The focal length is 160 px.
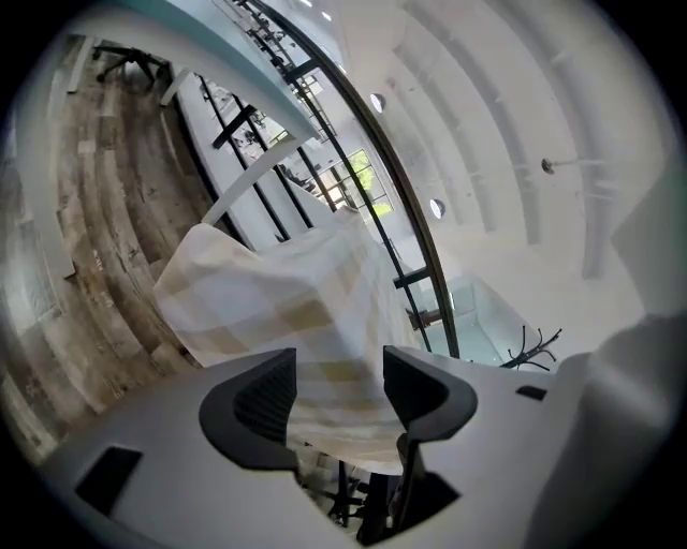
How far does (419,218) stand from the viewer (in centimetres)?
78.0

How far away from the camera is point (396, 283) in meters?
0.978

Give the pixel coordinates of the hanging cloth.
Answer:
(290, 300)
